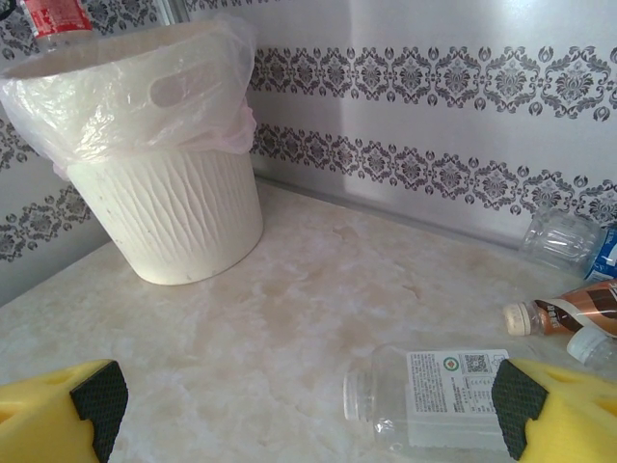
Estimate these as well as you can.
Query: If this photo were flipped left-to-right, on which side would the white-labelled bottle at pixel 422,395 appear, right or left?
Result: Left
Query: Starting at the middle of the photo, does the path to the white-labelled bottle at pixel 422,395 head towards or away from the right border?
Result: Towards
